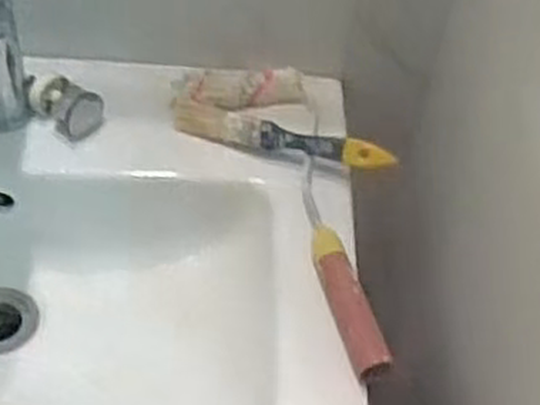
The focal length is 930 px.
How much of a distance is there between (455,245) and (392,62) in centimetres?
17.9

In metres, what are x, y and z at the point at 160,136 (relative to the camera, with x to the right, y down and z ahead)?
(-0.090, -0.054, 0.771)

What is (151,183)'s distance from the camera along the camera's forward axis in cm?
77.9

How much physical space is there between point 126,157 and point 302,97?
15.8cm

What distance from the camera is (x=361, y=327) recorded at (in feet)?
2.069

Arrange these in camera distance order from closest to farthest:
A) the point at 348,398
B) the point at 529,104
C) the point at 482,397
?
the point at 348,398 < the point at 482,397 < the point at 529,104

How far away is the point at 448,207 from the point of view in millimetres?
848

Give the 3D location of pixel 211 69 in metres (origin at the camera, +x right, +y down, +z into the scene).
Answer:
(-0.049, -0.113, 0.797)

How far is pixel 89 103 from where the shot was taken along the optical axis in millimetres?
747

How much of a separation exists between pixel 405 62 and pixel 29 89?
1.042 ft

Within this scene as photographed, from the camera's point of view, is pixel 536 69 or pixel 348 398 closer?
pixel 348 398

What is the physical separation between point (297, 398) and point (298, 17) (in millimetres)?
341

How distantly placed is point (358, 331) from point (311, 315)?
0.046 m

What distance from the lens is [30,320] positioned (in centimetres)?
77.6

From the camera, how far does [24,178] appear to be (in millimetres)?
765

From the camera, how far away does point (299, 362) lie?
64.0cm

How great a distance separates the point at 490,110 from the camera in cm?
80.7

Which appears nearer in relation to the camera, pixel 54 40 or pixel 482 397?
pixel 482 397

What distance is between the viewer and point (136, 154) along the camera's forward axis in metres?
0.775

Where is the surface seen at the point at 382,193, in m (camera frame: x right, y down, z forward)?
(0.107, -0.009, 0.882)

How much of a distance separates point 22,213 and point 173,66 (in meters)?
0.174

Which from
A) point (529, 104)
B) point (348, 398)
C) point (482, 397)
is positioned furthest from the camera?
point (529, 104)

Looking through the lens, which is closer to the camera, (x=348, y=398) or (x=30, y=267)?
(x=348, y=398)
